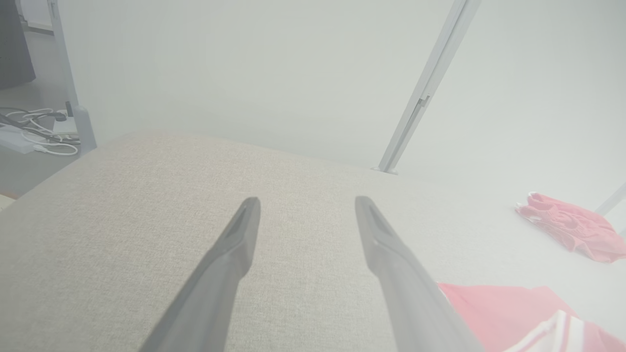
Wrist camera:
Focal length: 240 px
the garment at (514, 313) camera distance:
23.9 cm
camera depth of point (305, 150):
79.7 cm
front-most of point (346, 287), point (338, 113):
point (346, 287)
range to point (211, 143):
46.3 cm
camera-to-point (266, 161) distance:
44.1 cm
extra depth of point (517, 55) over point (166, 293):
45.1 cm
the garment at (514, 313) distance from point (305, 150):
63.9 cm
